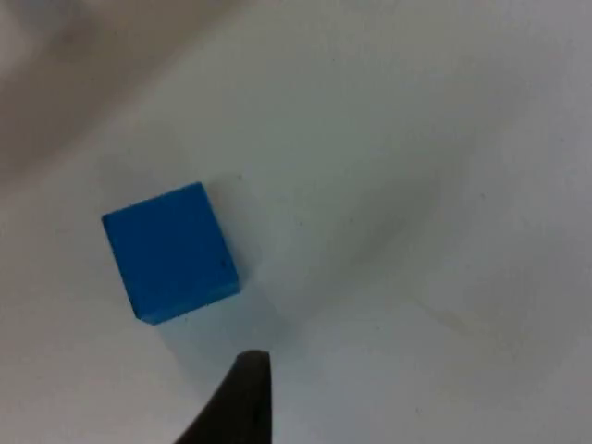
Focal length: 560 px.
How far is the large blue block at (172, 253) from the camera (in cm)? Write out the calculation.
Real size ≈ 4.9 cm
Endpoints: (120, 273), (222, 236)
Size in pixels = √((222 - 120)² + (273 - 236)²) = 109 px
Depth = focal length × real size / size in pixels = 560 × 4.9 / 109 = 25.2 cm
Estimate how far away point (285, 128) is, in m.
0.327
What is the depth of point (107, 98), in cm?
32.2
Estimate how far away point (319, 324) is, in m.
0.302
